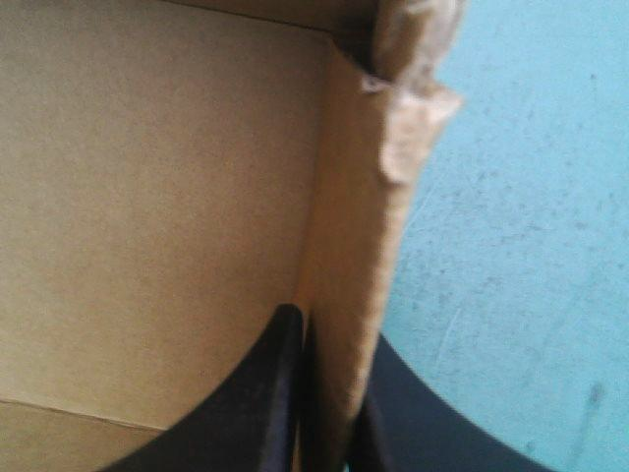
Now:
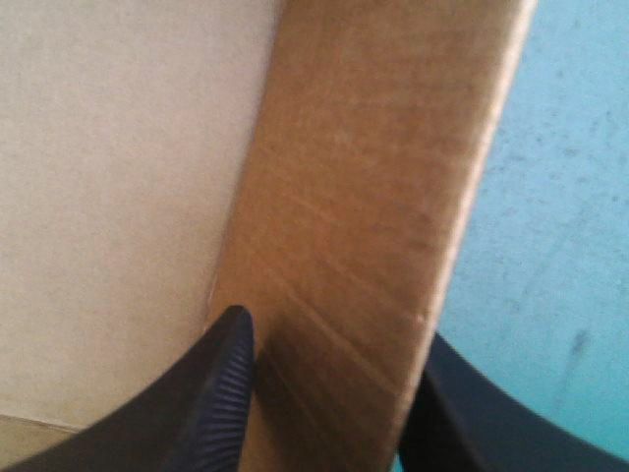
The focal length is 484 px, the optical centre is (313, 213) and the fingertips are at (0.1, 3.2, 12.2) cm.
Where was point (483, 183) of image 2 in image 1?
[506, 246]
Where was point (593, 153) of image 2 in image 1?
[600, 227]
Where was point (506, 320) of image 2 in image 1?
[528, 366]
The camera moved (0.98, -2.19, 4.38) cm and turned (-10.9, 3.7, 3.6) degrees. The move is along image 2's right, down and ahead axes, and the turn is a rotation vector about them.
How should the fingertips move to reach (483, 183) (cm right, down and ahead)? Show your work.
In image 1: (506, 246)
Lens distortion: small
Without the rotation = (506, 246) rotated by (10.9, -3.7, -3.6) degrees = (471, 143)
Disparity in y = 143 - 183 = -40 px
Pixels from centre = 143 - 213 = -70 px
Depth = (focal length · move down - pixels from centre · move ahead) / disparity = (484 · (-2.19) - (-70) · 4.38) / (-40) = (-1059.96 - (-306.6)) / (-40) = -753.36 / (-40) = 18.8 cm
Right of the camera = (x - centre x) · depth / focal length = (483 - 313) · 18.8 / 484 = 6.6 cm
Down from the camera = (y - centre y) · depth / focal length = (183 - 213) · 18.8 / 484 = -1.2 cm
Offset = (right, down, depth) - fingertips = (6.6, -1.2, 18.8) - (0.1, 3.2, 12.2) = (6.5, -4.4, 6.6) cm
Between the fingers? no
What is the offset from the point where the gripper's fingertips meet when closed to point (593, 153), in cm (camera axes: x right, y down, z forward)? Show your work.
In image 1: (600, 227)
Lens distortion: small
Without the rotation = (600, 227) rotated by (10.9, -3.7, -3.6) degrees = (561, 119)
Disparity in y = 119 - 153 = -34 px
Pixels from centre = 119 - 213 = -94 px
Depth = (focal length · move down - pixels from centre · move ahead) / disparity = (484 · (-2.19) - (-94) · 4.38) / (-34) = (-1059.96 - (-411.72)) / (-34) = -648.24 / (-34) = 19.1 cm
Right of the camera ≈ 10.9 cm
Down from the camera ≈ -2.3 cm
Offset = (right, down, depth) - fingertips = (10.9, -2.3, 19.1) - (0.1, 3.2, 12.2) = (10.8, -5.5, 6.9) cm
Between the fingers? no
